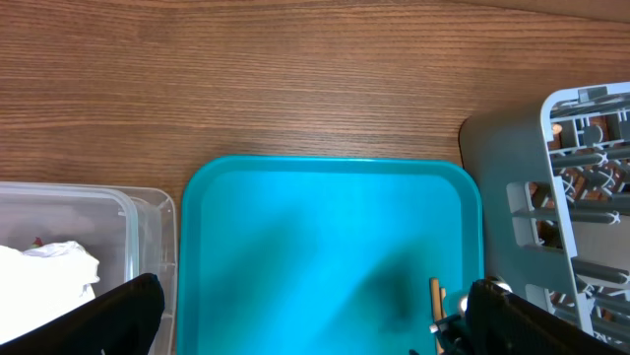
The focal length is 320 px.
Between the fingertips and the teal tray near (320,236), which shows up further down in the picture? In the picture, the fingertips appear further down.
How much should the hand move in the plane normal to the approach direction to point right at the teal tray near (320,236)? The alignment correction needed for the teal tray near (320,236) in the tool frame is 0.5 cm right and 12.2 cm down.
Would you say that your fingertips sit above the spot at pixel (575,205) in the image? No.
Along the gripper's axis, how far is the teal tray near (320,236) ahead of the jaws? The fingertips would draw level with the teal tray near (320,236) after a forward move of 19.2 cm.
